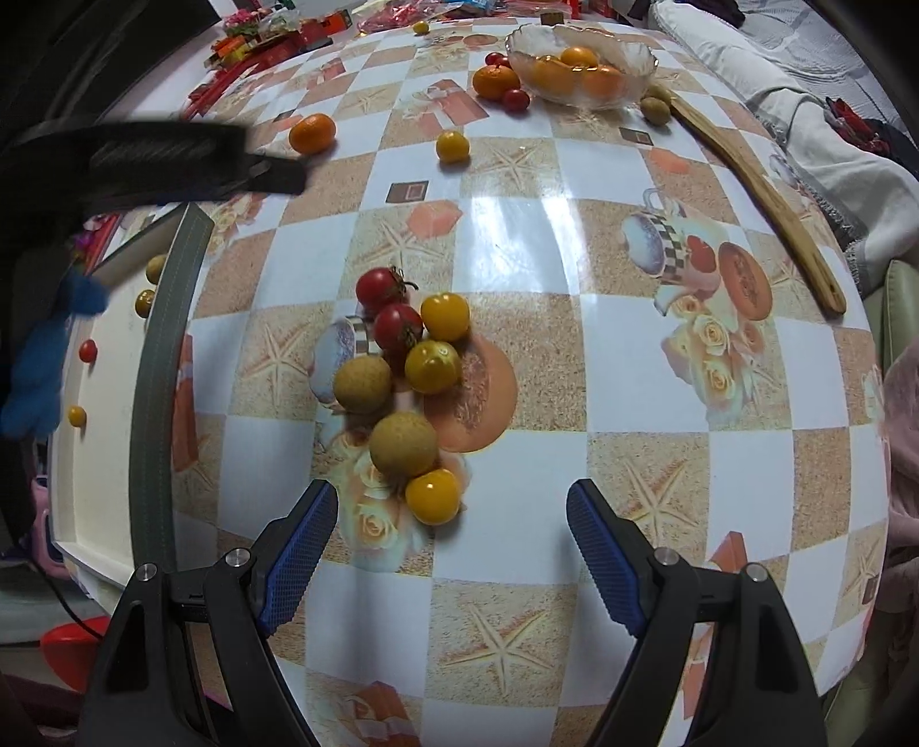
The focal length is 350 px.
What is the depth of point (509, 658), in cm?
12.2
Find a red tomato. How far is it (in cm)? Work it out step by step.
Location: (397, 328)
Edge pixels: (374, 327), (423, 327)
Span in the image = 423 - 374 = 49 px
Real span ≈ 2.2 cm
Distance from the camera = focal length × real span / span in the image = 350 × 2.2 / 49 = 15.7 cm
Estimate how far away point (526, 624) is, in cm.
12.6
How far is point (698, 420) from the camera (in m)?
0.134
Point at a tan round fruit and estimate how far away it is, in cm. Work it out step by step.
Location: (362, 385)
Edge pixels: (333, 384), (392, 384)
Span in the image = 392 - 333 = 59 px
Real span ≈ 2.5 cm
Distance from the camera = focal length × real span / span in the image = 350 × 2.5 / 59 = 14.8 cm
